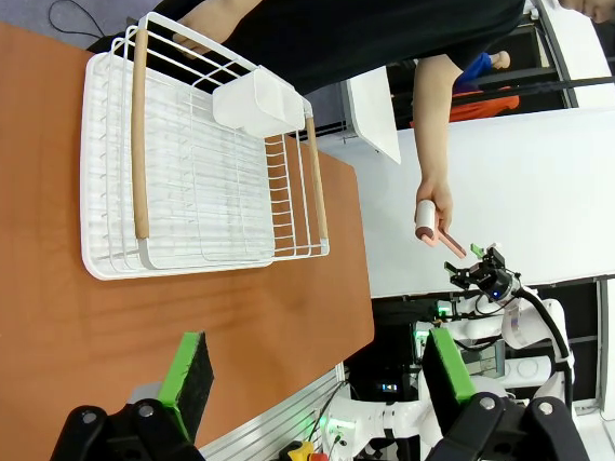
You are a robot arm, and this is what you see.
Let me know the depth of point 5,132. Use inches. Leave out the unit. 13.1
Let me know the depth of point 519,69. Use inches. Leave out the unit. 128.4
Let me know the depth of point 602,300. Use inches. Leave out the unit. 119.0
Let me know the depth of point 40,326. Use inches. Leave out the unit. 13.7
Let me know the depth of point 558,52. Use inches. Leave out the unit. 112.7
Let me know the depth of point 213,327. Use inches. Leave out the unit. 23.6
